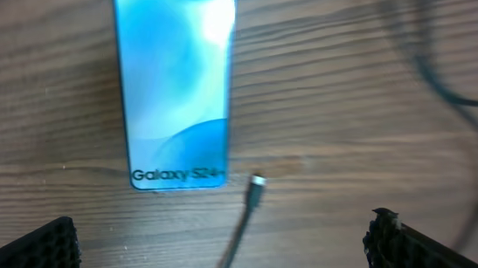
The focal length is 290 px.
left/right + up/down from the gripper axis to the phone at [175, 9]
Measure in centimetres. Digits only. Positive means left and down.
2.4, -6.3
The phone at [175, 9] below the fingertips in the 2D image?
no
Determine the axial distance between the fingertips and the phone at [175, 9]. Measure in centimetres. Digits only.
12.6
